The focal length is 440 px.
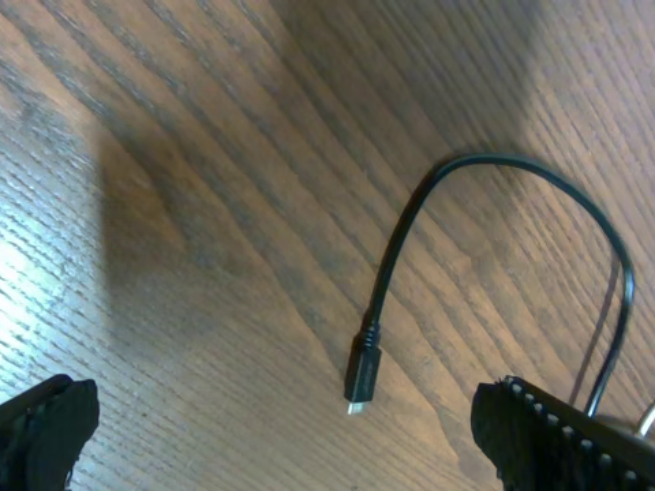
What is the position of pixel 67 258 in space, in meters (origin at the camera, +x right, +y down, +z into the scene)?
(-0.079, 0.004, 0.128)

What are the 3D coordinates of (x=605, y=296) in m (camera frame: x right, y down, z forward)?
(0.132, 0.024, 0.222)

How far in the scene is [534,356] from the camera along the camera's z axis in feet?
0.700

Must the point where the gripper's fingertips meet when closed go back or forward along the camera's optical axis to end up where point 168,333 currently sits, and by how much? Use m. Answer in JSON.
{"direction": "forward", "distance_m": 0.050}

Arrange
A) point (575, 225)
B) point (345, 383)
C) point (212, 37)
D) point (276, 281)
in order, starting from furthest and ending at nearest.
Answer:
point (575, 225) > point (345, 383) > point (276, 281) > point (212, 37)

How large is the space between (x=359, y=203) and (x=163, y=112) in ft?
0.240

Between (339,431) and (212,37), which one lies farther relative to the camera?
(339,431)

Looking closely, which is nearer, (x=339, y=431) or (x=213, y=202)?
(x=213, y=202)

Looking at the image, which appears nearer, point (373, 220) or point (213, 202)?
point (213, 202)

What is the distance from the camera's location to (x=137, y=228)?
134 mm

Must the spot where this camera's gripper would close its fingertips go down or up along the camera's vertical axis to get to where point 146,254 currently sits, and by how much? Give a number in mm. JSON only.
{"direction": "up", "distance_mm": 31}

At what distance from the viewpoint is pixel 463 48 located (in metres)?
0.164

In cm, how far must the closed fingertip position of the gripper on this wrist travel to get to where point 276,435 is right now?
8.6

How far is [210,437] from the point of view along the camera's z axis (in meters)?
0.160

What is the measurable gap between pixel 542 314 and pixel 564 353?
28 mm

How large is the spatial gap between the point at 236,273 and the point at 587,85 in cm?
16.1

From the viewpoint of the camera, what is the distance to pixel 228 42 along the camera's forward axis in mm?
133

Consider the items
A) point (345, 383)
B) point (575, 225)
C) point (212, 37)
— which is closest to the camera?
point (212, 37)

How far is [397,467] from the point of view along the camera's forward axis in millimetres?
197

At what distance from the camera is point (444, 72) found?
16.3 centimetres

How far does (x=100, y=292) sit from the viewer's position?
5.27 inches

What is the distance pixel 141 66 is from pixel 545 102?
0.152m

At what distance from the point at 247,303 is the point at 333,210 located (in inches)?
1.75

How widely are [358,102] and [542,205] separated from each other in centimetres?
9.5

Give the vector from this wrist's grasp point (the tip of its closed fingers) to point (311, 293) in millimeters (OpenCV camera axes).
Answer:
(3, -16, 68)

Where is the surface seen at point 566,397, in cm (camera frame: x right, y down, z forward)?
(11.7, 7.5, 22.8)

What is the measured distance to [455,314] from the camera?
0.190 m
